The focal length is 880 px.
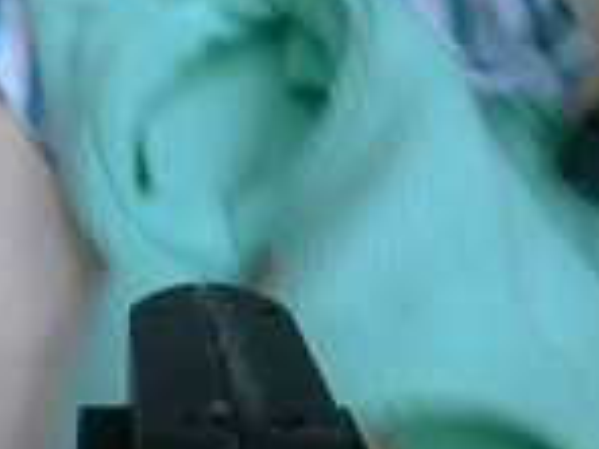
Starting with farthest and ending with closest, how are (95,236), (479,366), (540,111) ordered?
(540,111) → (95,236) → (479,366)

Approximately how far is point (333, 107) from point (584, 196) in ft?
0.23

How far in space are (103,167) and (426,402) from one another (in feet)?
0.27

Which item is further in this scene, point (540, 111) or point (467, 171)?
point (540, 111)

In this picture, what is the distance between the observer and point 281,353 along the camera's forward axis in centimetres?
8.7

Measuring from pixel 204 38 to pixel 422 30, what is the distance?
0.152 feet

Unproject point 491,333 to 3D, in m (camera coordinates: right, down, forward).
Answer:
(0.033, 0.019, 0.162)

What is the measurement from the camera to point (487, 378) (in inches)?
6.08

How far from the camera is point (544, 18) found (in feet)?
0.76

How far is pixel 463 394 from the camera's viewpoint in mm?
149

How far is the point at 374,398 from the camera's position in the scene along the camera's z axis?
14.6 cm

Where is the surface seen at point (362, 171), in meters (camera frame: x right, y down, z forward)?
(0.011, -0.009, 0.168)

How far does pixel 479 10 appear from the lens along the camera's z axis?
227mm

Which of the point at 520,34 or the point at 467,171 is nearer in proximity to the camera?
the point at 467,171

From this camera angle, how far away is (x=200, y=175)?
0.19 metres

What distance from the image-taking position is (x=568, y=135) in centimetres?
21.6

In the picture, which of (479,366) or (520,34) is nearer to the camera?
(479,366)

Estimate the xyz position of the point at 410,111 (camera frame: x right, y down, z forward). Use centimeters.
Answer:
(1.9, -2.0, 17.1)

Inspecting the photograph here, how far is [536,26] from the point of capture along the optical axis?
0.23 meters

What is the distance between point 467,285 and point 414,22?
56 mm

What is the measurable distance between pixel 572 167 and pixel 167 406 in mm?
155

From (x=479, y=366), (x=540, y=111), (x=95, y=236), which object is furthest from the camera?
(x=540, y=111)

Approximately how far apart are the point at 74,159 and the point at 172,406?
119 millimetres
